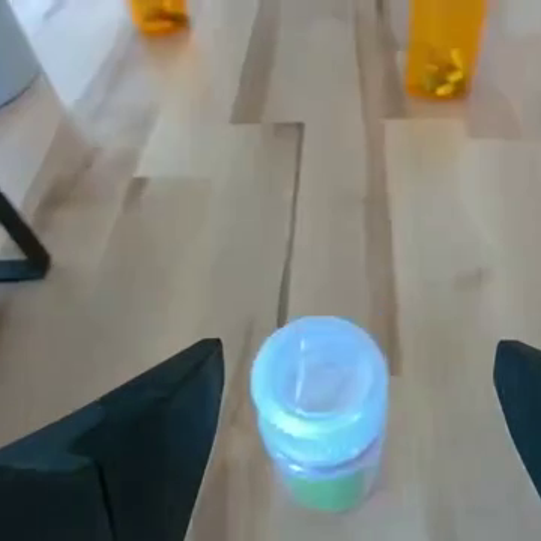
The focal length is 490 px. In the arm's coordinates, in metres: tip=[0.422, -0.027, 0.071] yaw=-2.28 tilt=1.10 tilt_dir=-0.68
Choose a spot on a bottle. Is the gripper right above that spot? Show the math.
Bottle: pixel (317, 398)
Where the gripper would land: (361, 392)
Error right in the picture ≈ -0.011 m
Error up in the picture ≈ -0.001 m
Picture right, in the arm's axes = (cos(yaw), sin(yaw)) = (cos(-2.28), sin(-2.28)) = (-0.651, -0.759)
Picture up, in the arm's axes = (-sin(yaw), cos(yaw)) = (0.759, -0.651)
Move = error right × picture right + error up × picture up = -0.011 × (-0.651, -0.759) + (-0.001) × (0.759, -0.651) = (0.006, 0.009) m
Target = tip + move = (0.422, -0.027) + (0.006, 0.009) = (0.428, -0.018) m
Length of the move = √(0.006² + 0.009²) = 0.011 m
Lined up (within 0.02 m)? 0.011 < 0.02, so yes
